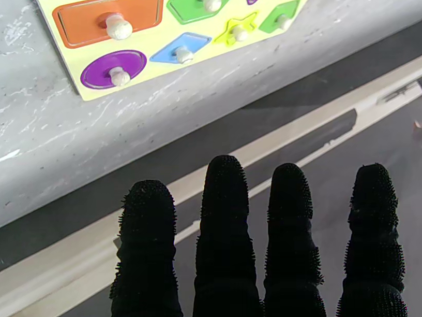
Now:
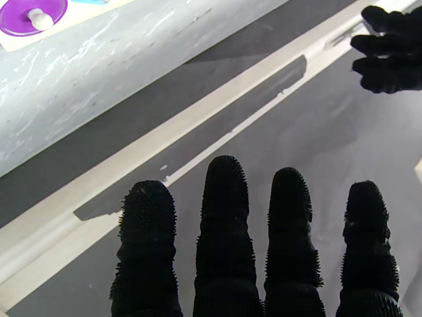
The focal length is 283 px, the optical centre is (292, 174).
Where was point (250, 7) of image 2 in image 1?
[309, 62]
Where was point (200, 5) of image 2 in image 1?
[264, 61]
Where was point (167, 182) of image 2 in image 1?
hidden
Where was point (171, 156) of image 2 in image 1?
hidden
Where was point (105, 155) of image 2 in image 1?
hidden
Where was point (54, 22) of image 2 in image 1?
[131, 77]
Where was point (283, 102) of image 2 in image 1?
[329, 152]
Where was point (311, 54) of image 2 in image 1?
[362, 108]
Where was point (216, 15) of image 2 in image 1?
[277, 69]
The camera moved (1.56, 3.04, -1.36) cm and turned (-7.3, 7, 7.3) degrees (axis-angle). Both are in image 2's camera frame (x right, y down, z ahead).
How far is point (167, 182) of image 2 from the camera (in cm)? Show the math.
Match in image 1: hidden, so can't triangulate
Depth: about 54.2 cm
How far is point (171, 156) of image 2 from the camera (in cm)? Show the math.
Match in image 1: hidden, so can't triangulate
Depth: about 54.3 cm
